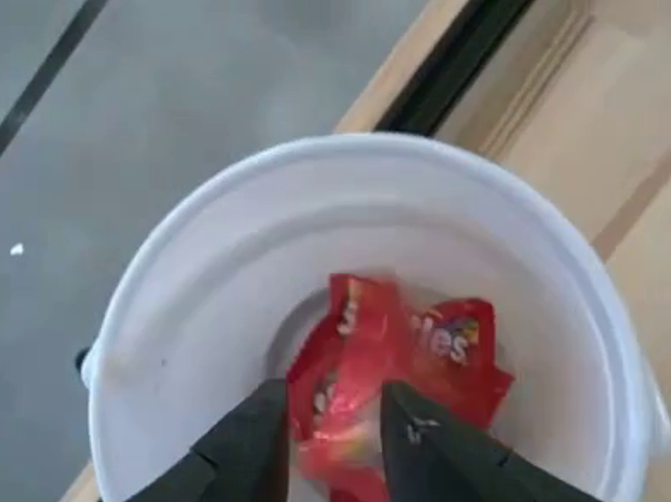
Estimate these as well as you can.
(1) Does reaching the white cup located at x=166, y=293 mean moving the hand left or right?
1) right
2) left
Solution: 2
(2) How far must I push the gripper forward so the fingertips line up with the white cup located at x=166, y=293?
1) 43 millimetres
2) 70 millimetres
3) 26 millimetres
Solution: 2
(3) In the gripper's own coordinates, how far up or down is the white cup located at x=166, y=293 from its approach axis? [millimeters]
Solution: 1 millimetre up
